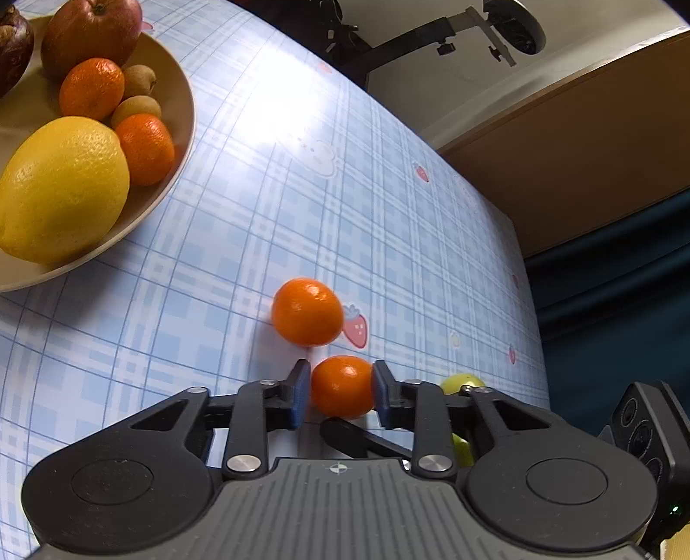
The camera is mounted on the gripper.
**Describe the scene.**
A black gripper reaches over a table covered with a blue and white plaid cloth, with a small orange fruit between its jaws and another just beyond. At the upper left, a plate holds a large yellow fruit, small orange fruits and other produce. A dark blue curtain hangs on the right.

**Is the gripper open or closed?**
Partly open, around an orange fruit

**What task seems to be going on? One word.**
Picking

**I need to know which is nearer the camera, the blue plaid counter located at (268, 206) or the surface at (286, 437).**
the surface at (286, 437)

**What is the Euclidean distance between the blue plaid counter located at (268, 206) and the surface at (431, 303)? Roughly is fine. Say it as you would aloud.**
seven inches

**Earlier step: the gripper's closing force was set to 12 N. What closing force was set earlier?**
12 N

